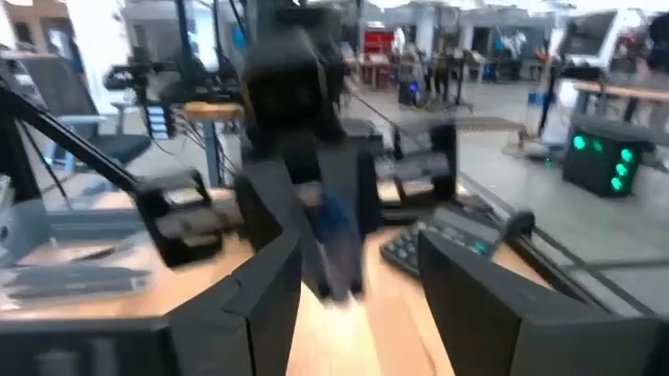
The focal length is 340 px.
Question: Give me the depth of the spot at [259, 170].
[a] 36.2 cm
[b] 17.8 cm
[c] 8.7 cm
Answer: b

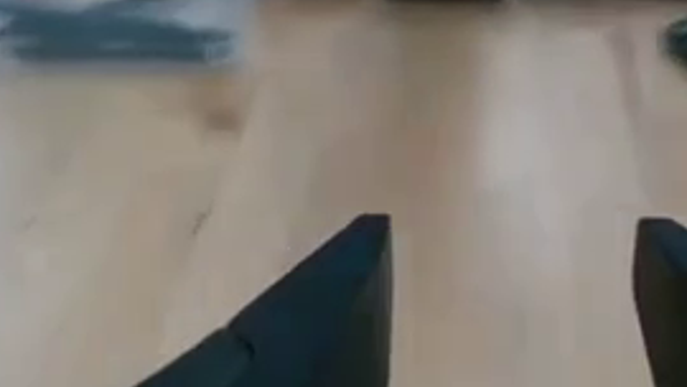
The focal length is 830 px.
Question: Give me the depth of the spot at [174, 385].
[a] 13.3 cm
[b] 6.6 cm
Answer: b

